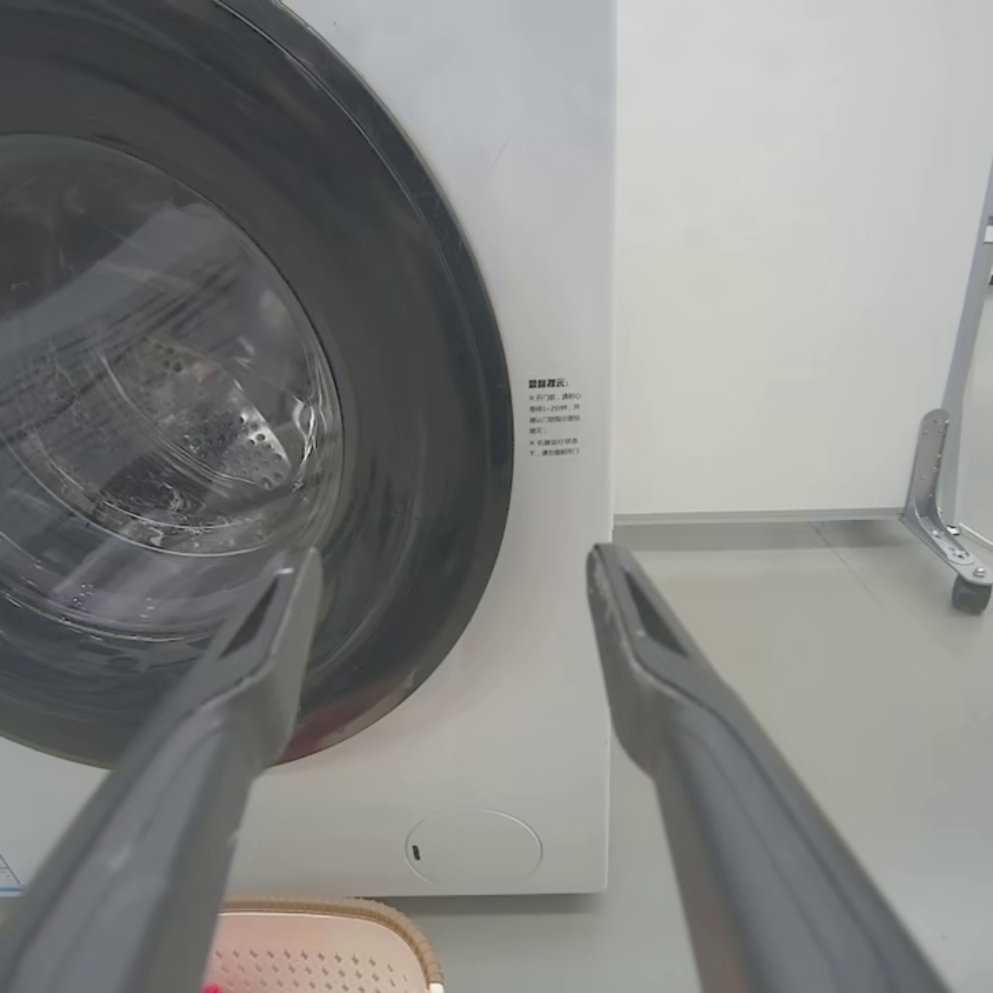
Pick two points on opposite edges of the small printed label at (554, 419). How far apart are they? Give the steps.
Real size: about 4.6 cm
Edges: (554, 378), (554, 458)
Size in pixels = 458 - 378 = 80 px
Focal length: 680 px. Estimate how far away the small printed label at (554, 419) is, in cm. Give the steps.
Distance = focal length * real size / size in pixels = 680 * 4.6 / 80 = 39.1 cm
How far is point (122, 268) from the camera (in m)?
0.39
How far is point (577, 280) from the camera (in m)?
0.36
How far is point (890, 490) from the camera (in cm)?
102.6
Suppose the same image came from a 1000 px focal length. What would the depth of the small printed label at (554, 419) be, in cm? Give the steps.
Distance = focal length * real size / size in pixels = 1000 * 4.6 / 80 = 57.5 cm
